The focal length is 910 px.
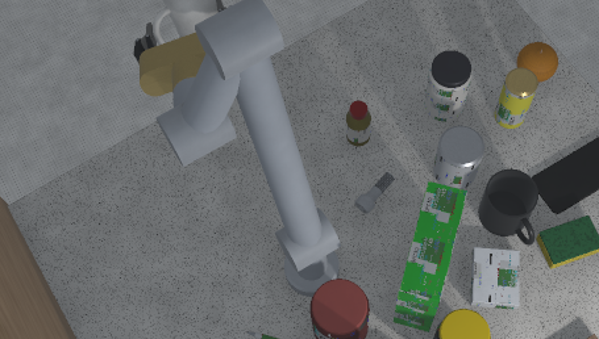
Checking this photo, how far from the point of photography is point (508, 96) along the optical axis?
148.6cm

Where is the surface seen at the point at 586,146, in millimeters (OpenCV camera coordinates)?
(494, -40, 1557)

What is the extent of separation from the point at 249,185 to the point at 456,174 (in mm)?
356

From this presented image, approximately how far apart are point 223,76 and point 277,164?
194mm

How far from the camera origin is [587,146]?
1.557 metres

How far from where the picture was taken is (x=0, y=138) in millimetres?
2514

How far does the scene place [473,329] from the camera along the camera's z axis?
1.338 m

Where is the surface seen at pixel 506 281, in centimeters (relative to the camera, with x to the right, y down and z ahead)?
(33.1, 18.0, 145.4)

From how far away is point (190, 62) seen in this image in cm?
116.5

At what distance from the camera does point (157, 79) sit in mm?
1196

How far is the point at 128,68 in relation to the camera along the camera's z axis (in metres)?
2.578

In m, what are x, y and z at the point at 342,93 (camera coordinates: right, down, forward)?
(0.078, -0.137, 1.630)

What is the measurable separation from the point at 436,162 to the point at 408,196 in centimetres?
8.1

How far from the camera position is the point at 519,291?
1.447m

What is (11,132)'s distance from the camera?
2.520 m
